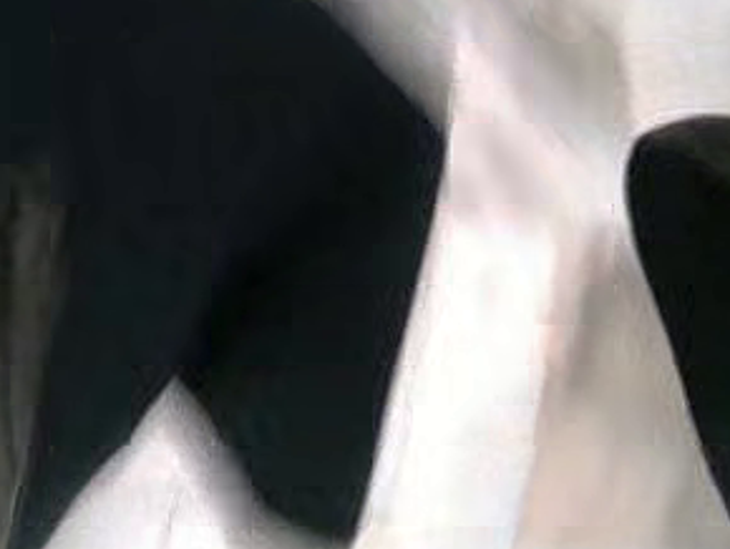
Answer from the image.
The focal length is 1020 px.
Not the pixel distance, the real one: how far is point (693, 328) from point (489, 280)?
A) 1.366 meters
B) 0.333 meters
C) 0.533 meters
D) 0.853 meters

D

Which is nearer to us in this shot, point (585, 74) or point (441, 469)?
A) point (441, 469)
B) point (585, 74)

A

Order point (542, 8) and point (726, 384) by distance to the camera: which is closest?
A) point (726, 384)
B) point (542, 8)

A

how far away is point (489, 280) from the camera in this shot
A) 0.944 meters
B) 0.578 meters

A

Give an estimate of the distance between point (542, 8) and point (441, 469).
A) 0.244 meters
B) 0.469 meters

B

Which of these is closer to the viewer: point (544, 545) or point (693, 328)?
A) point (544, 545)
B) point (693, 328)

B

Taking depth into account, what's the distance between point (726, 384) and point (544, 545)?
A) 0.411 meters
B) 0.856 meters

B

